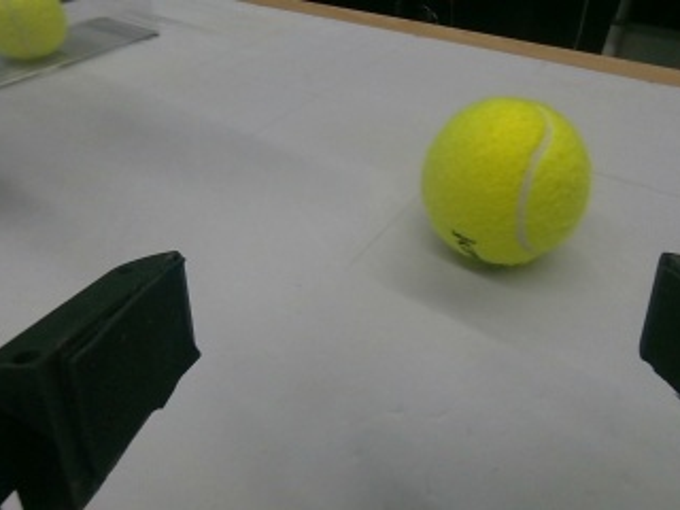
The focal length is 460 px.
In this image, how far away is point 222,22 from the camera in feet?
1.516

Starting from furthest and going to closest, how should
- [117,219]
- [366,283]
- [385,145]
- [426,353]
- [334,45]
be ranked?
[334,45], [385,145], [117,219], [366,283], [426,353]

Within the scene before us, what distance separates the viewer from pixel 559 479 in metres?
0.130

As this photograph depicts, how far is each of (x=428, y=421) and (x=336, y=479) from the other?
0.110ft

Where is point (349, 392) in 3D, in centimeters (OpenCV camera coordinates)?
(0.4, 4.6, 15.6)

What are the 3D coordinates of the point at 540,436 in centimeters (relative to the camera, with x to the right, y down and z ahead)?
(6.3, 5.7, 14.0)

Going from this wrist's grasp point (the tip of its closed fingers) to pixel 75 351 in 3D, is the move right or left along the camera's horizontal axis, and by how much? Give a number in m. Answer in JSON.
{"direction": "left", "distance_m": 0.052}

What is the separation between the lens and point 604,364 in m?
0.157

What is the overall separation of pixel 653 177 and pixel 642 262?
74 mm

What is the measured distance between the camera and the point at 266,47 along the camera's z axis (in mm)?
405

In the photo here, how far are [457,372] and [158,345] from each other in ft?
0.363

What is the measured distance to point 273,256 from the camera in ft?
0.686

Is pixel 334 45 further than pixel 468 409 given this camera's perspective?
Yes

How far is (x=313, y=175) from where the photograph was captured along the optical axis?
254mm

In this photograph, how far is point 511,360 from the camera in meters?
0.161

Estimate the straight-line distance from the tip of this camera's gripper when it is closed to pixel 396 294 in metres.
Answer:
0.077

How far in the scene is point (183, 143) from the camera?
0.941 feet

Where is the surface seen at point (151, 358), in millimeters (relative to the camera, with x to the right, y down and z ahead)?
(-30, 17, 76)

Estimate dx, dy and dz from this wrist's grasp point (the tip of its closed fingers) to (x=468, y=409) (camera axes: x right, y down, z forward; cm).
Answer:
(2.4, 4.4, 3.8)

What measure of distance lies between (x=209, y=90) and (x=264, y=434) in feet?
0.898

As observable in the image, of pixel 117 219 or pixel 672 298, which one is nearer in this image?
pixel 672 298

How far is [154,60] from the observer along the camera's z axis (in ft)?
1.282

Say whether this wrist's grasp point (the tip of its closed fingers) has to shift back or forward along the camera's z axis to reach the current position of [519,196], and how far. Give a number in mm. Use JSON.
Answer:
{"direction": "forward", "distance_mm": 43}

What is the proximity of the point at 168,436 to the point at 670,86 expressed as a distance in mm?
395

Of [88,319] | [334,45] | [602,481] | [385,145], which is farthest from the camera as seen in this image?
[334,45]

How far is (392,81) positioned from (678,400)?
0.906 ft
